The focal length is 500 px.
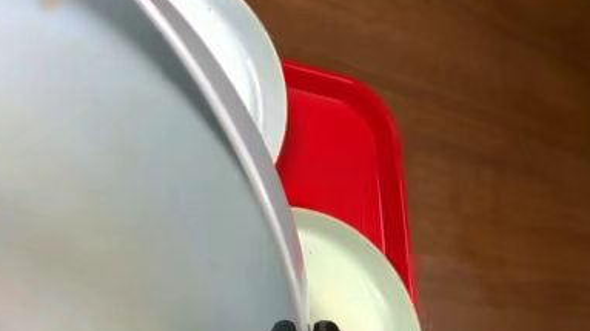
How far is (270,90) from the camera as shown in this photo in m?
0.328

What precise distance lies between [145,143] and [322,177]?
0.857 feet

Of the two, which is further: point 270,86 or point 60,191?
point 270,86

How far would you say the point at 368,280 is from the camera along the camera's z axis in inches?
13.40

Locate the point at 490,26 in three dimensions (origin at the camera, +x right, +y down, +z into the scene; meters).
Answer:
(0.215, -0.152, 0.541)

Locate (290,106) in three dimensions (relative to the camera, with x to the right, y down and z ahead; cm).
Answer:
(-0.3, -4.3, 37.0)

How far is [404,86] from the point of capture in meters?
0.445

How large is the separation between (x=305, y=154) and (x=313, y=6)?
0.139 m

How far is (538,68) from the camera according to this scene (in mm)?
564

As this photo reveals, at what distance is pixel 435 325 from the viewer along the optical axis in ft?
1.245

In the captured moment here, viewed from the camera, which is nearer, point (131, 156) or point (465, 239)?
point (131, 156)

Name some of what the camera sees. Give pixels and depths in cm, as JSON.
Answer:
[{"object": "tilted plate", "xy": [48, 193], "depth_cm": 12.7}]

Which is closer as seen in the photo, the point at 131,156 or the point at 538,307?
the point at 131,156

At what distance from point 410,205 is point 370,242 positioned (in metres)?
0.079

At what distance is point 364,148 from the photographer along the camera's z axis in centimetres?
39.4

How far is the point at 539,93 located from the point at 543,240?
17.4cm

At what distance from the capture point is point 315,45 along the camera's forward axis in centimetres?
40.8

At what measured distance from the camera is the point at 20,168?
0.417 ft
